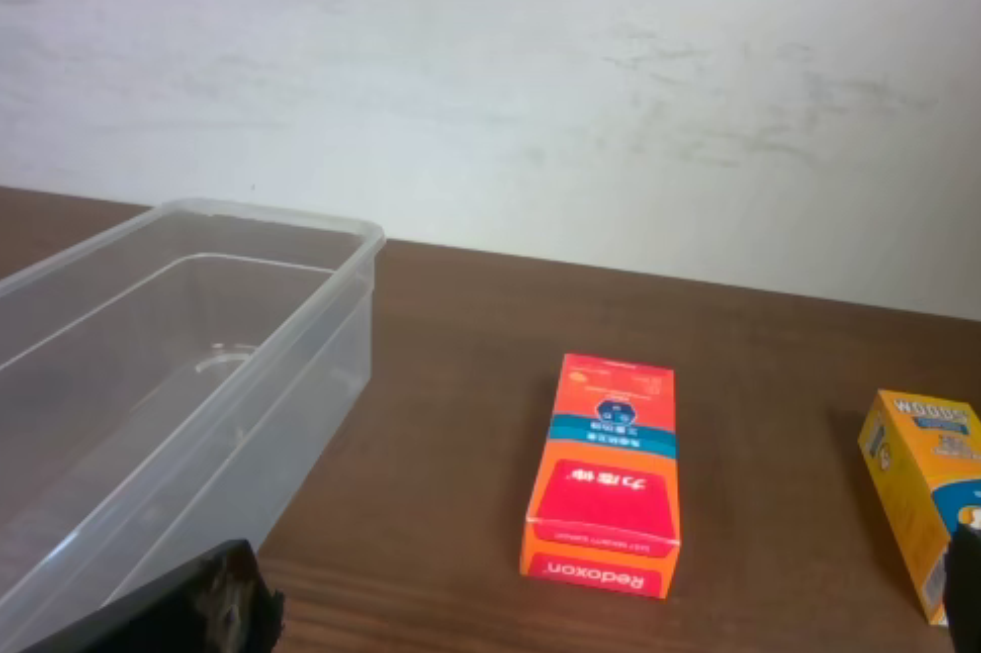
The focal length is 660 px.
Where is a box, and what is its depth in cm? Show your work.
Position in the image: (603, 522)
Edges: (541, 463), (677, 486)
Apparent size = √((677 - 541)² + (486 - 463)²) = 138 px
True size ≈ 6.5 cm
Depth = focal length × true size / apparent size = 660 × 6.5 / 138 = 31.1 cm
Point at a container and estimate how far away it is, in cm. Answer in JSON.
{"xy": [152, 368], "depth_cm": 38.5}
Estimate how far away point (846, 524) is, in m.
0.357
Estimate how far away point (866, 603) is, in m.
0.311
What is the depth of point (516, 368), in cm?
45.7
